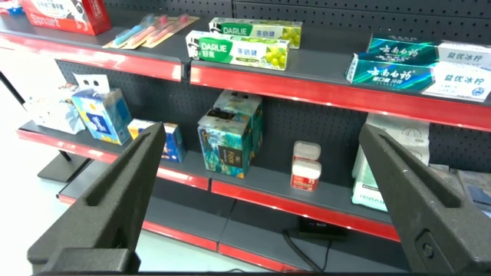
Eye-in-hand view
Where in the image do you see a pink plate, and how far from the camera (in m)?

not found

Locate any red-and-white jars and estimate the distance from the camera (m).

<304, 165>, 0.730 m

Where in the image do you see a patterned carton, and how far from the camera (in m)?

<229, 132>, 0.672 m

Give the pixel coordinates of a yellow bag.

not visible

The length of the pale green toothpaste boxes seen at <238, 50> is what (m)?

0.216 m

